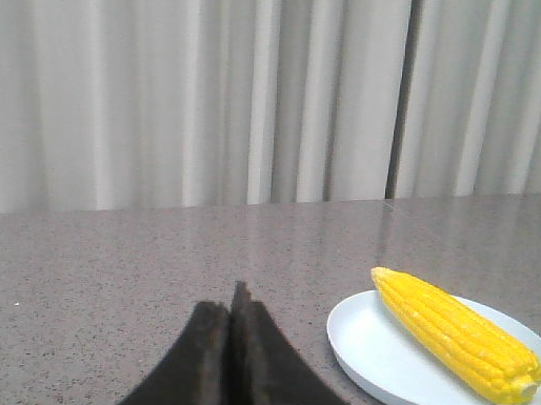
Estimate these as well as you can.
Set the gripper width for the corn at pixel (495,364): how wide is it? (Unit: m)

Roughly 0.050m.

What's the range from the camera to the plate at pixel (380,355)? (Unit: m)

Roughly 0.443m.

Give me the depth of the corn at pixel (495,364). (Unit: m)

Roughly 0.378m.

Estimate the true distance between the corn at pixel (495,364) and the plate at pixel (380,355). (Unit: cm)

Roughly 9.2cm.

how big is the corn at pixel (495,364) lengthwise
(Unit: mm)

Roughly 174mm.

